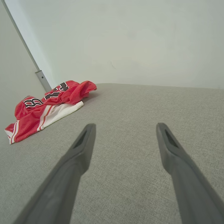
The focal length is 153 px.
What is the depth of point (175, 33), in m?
0.474
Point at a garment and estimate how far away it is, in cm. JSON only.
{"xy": [45, 108], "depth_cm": 37.5}
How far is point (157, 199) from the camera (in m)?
0.165
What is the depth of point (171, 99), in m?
0.335
